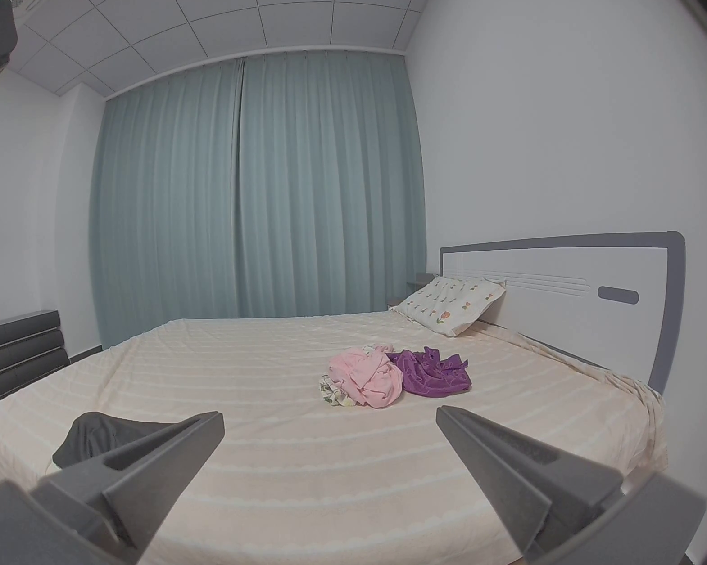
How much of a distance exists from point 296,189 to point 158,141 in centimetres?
149.0

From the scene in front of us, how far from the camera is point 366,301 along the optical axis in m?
1.984

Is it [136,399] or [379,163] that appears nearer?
[136,399]

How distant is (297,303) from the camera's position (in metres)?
1.887

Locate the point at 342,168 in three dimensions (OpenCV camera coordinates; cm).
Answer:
(-8.0, -95.4, 186.6)

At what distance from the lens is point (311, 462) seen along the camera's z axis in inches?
14.03

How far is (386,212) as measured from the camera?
77.85 inches

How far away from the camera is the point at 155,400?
470mm

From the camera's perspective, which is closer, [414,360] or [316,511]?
[316,511]

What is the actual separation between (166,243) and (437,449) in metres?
2.324

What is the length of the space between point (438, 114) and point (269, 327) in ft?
6.522

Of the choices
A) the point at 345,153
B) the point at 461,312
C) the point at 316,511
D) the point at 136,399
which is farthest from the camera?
the point at 345,153

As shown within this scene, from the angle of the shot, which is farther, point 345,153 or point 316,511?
point 345,153

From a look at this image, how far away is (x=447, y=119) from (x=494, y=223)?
2.983ft

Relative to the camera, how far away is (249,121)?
1706 millimetres

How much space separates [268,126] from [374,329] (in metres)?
1.901

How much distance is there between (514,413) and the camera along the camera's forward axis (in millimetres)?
465

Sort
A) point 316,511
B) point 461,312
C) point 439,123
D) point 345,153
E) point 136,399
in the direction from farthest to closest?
1. point 345,153
2. point 439,123
3. point 461,312
4. point 136,399
5. point 316,511

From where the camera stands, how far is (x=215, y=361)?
2.549ft

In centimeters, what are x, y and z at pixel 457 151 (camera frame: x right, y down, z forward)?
(73.0, -89.7, 144.7)

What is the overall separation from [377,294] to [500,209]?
3.802ft

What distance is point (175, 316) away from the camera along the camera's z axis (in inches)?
67.81

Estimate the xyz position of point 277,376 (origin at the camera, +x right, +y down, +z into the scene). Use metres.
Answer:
(-0.243, 0.307, 0.696)
